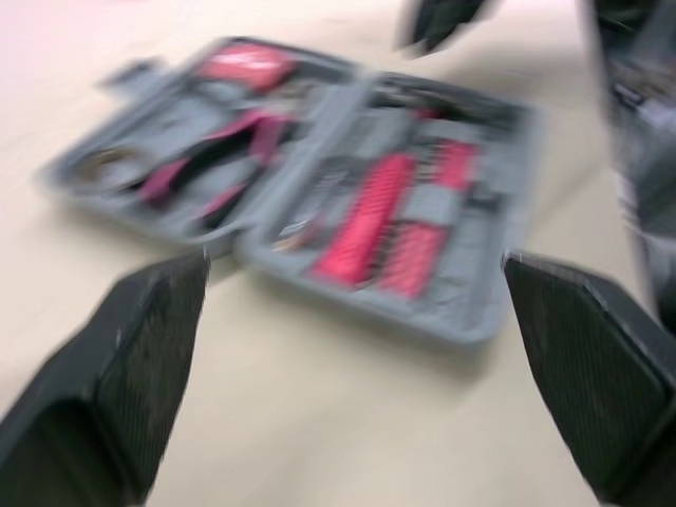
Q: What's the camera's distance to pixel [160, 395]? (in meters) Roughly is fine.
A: Approx. 0.07 m
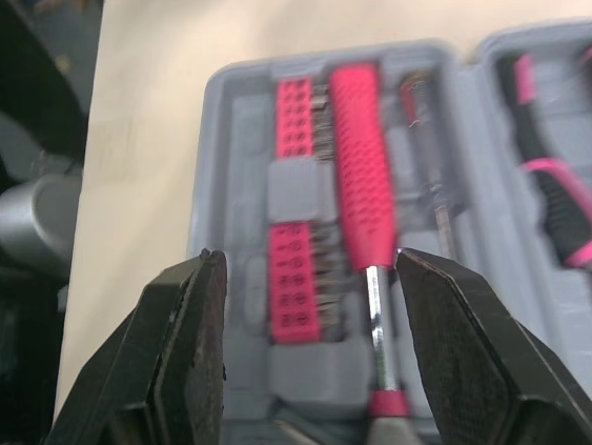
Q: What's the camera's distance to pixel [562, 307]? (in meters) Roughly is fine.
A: Approx. 0.14 m
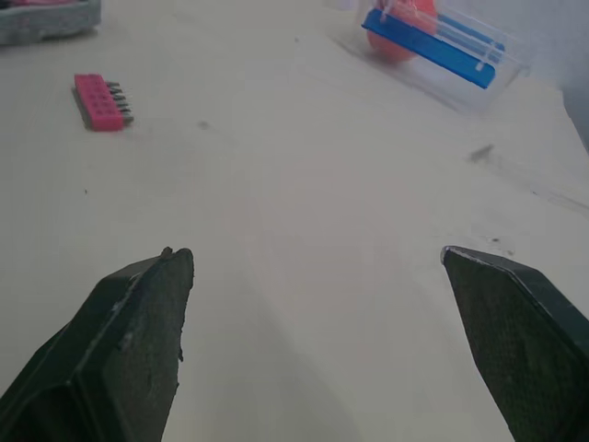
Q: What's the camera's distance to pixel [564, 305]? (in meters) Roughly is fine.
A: Approx. 0.06 m
